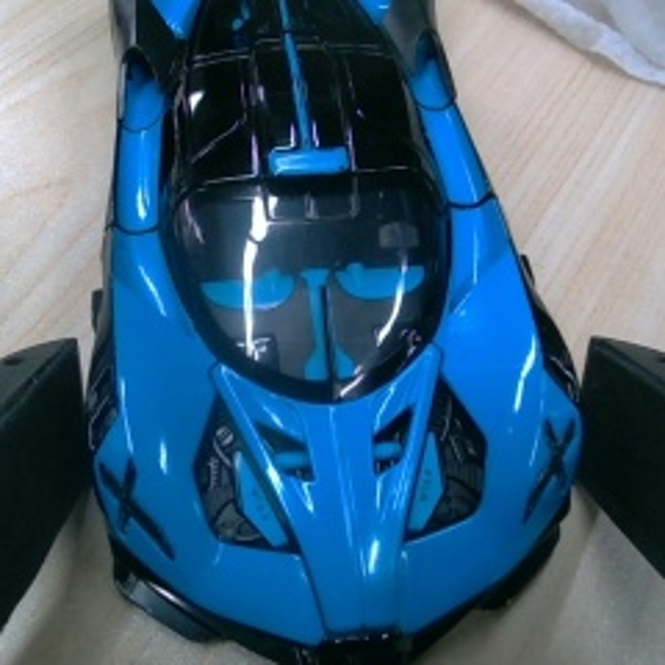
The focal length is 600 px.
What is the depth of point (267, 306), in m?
0.080
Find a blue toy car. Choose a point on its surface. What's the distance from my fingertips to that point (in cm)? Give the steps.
Where the fingertips would meet: at (323, 373), depth ≈ 11.4 cm
Blue toy car: at (333, 422), depth ≈ 7.5 cm
Ahead = object depth − fingertip depth = 7.5 − 11.4 = -3.9 cm
Right of the fingertips ≈ -0.2 cm
Down from the fingertips ≈ 0.4 cm
Straight-line distance = √(ahead² + right² + down²) = √((-3.9)² + (-0.2)² + 0.4²) = 3.9 cm
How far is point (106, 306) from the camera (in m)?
0.083
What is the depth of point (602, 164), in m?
0.135
